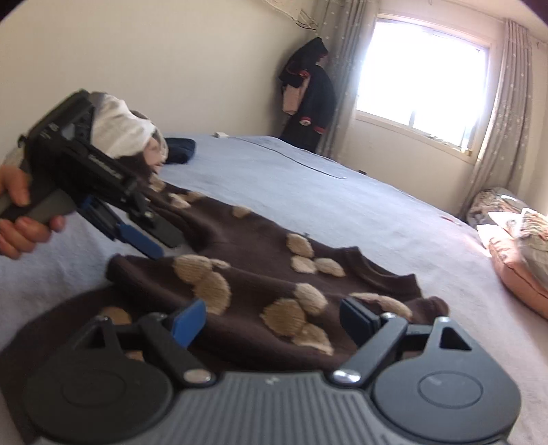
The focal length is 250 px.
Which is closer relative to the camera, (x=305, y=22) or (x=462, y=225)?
(x=462, y=225)

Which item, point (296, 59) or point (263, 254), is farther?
point (296, 59)

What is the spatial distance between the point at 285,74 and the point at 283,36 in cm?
46.3

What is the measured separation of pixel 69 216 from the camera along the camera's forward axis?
1.108 ft

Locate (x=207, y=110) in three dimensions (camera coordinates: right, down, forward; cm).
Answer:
(-55.0, -111.5, 193.1)

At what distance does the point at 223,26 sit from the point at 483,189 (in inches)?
103.15

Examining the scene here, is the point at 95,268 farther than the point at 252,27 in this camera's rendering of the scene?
No

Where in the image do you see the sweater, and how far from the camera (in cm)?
(246, 274), 26.7 cm

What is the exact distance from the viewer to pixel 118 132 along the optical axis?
0.429 m

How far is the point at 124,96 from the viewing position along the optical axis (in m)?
1.292

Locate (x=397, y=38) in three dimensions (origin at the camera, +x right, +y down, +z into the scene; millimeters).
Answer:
(1349, -2181, 1835)

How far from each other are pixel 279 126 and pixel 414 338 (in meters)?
3.010

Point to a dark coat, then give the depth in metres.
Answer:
(308, 99), 2.185 metres

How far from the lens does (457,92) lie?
1710 mm

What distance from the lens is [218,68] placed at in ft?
5.744

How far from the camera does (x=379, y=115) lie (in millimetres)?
2275

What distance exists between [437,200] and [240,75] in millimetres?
2171

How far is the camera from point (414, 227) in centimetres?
76.2

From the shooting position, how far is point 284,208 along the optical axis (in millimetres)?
589
